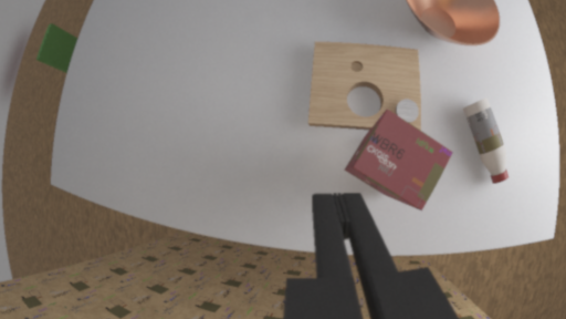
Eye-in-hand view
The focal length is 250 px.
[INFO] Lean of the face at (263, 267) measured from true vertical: 0°
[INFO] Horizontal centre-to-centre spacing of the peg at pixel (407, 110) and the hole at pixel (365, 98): 61 millimeters
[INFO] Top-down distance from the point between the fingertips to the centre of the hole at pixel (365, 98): 127 millimeters
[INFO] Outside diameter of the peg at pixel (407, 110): 32 millimeters
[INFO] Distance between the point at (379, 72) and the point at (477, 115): 159 millimeters
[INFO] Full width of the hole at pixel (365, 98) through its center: 52 millimeters
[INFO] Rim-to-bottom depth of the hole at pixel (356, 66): 8 millimeters
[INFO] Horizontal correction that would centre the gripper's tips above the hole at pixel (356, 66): 172 millimeters
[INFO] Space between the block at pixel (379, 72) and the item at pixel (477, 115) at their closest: 73 millimeters
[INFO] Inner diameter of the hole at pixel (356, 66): 18 millimeters
